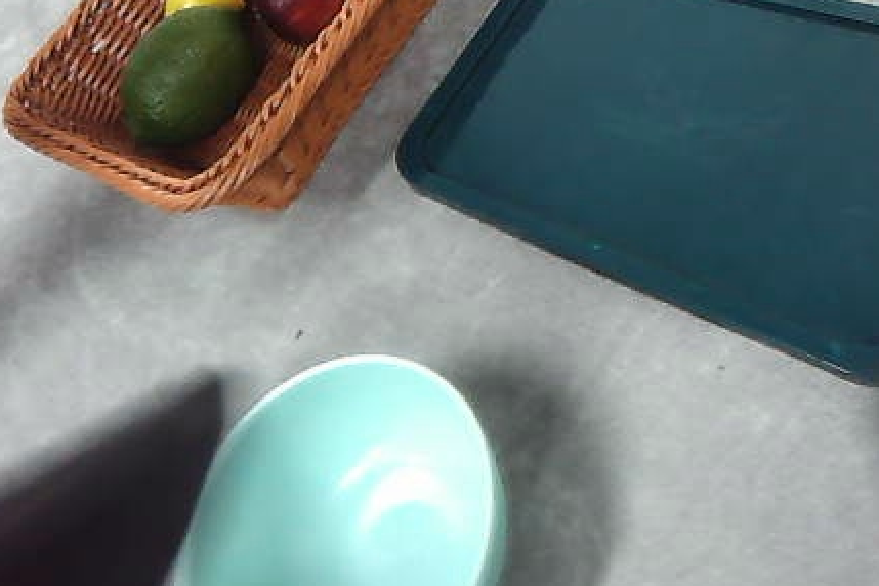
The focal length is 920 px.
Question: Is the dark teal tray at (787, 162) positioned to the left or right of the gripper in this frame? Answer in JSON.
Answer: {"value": "right"}

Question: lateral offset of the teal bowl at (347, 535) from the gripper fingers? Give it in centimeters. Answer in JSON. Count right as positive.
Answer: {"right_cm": -8.5}

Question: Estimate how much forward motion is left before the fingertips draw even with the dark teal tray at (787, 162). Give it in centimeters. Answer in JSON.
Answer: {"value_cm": 26.0}

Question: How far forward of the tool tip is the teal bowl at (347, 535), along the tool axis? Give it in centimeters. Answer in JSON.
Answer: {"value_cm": 18.4}

